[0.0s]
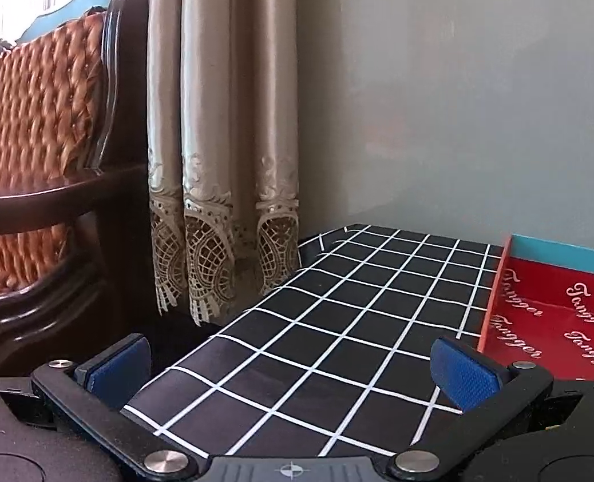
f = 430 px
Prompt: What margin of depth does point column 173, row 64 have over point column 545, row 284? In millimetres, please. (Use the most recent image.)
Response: 162 mm

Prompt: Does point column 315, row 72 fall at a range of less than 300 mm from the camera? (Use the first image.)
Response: no

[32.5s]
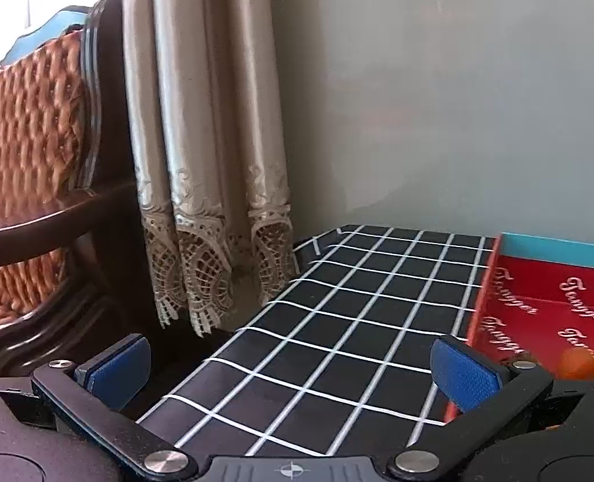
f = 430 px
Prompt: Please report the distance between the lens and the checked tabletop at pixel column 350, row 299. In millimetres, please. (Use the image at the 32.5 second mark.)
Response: 366 mm

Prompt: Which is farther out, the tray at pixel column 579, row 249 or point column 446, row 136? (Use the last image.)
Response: point column 446, row 136

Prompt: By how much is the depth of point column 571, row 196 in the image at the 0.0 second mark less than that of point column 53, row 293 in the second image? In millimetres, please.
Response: 117 mm

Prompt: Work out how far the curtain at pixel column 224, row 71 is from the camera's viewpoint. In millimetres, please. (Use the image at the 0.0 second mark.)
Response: 496 mm

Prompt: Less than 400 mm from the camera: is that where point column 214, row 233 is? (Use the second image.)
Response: no

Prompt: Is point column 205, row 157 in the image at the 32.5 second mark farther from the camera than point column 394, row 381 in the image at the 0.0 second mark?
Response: yes

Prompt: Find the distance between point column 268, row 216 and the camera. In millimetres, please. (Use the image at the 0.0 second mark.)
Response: 576 mm

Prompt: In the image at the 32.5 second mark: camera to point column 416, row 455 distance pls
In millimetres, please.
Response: 63 mm

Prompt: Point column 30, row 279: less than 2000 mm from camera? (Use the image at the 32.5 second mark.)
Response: yes

